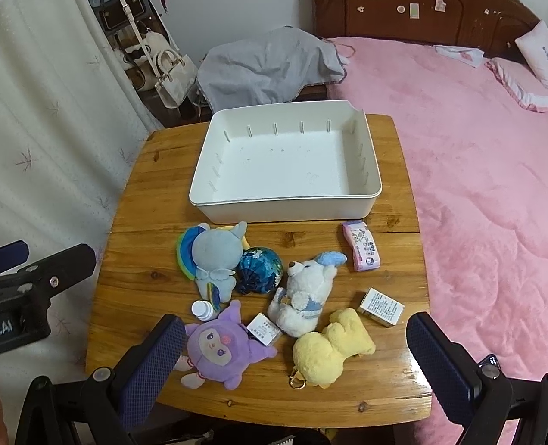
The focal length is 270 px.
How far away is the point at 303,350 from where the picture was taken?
318 mm

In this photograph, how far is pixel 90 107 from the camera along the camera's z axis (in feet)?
1.816

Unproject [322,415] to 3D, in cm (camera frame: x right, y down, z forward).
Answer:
(6.6, 28.3, 31.4)

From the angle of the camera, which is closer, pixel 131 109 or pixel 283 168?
pixel 283 168

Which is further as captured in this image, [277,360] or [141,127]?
[141,127]

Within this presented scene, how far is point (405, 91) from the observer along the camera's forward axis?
2.542 ft

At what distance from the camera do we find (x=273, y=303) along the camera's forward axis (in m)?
0.375

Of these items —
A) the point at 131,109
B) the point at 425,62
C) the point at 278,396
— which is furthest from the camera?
the point at 425,62

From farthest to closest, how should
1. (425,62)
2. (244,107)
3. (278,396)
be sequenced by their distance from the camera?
(425,62)
(244,107)
(278,396)

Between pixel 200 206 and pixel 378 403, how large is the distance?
0.413 meters

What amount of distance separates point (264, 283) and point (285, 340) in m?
0.093

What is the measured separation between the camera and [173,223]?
51.3 cm

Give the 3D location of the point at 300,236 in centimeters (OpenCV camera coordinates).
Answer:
(4.5, 2.4, 45.6)

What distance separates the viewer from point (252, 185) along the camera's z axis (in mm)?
520

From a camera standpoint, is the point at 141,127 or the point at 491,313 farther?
the point at 141,127

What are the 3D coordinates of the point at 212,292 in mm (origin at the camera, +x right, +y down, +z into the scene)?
(-93, 103, 379)

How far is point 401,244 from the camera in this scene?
16.50 inches

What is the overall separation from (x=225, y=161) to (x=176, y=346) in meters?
0.499

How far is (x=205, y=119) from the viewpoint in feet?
3.182

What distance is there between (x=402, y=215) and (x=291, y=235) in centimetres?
20.7

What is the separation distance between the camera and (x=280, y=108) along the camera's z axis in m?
0.513

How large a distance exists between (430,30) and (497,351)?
136.1cm

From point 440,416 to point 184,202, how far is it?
2.322 feet
